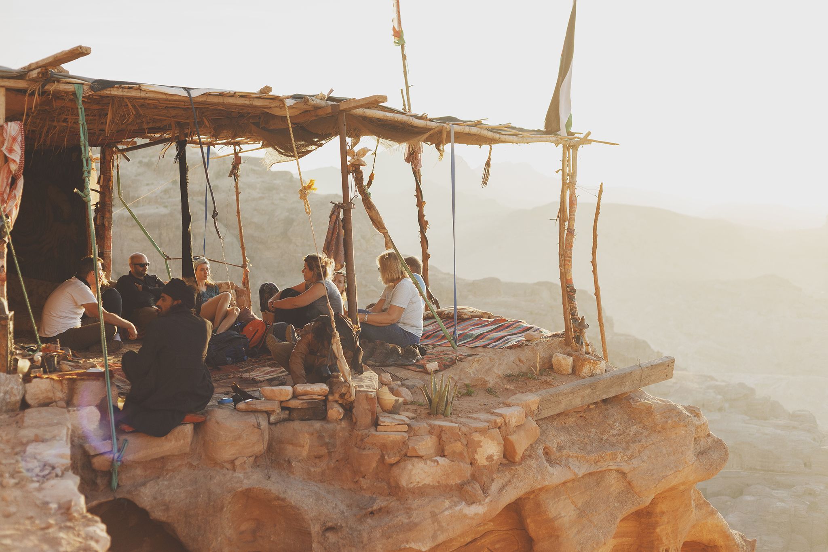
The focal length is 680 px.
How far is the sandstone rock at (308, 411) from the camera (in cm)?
602.0
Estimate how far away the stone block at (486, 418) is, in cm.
637.1
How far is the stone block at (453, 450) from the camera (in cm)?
609.8
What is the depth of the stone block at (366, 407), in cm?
608.6
